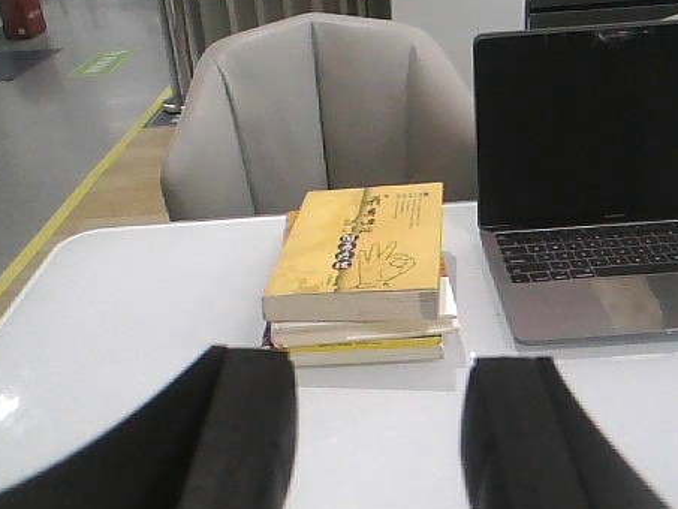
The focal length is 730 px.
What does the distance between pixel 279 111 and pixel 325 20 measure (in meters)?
0.160

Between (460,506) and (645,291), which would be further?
(645,291)

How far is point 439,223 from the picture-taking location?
2.211 feet

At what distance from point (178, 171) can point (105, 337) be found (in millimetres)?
378

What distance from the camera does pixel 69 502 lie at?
76 millimetres

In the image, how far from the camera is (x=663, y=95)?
2.404ft

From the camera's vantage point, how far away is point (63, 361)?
2.175ft

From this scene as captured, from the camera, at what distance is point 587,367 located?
0.580 meters

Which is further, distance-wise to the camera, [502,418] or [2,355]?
[2,355]

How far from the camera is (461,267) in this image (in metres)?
0.739

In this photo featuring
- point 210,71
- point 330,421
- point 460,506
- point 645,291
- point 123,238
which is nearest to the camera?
point 460,506

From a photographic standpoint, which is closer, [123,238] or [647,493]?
[647,493]

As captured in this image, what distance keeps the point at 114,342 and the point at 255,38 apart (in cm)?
57.9

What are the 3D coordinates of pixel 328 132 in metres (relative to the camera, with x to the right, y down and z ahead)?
(-0.016, -0.189, 1.133)

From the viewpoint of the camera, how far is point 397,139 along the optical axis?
43.89 inches

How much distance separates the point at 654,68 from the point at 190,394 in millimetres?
740

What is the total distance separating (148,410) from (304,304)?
1.662 feet

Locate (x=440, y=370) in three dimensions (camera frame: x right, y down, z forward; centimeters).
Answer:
(8.3, 9.4, 59.7)

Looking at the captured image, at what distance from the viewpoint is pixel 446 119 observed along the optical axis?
41.18 inches

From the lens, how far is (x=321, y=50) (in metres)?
1.110

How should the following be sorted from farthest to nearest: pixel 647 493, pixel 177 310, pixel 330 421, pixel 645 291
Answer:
pixel 177 310 > pixel 645 291 > pixel 330 421 > pixel 647 493

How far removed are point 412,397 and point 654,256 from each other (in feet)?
0.994

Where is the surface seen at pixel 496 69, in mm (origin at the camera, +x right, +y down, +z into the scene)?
(159, -187, 729)
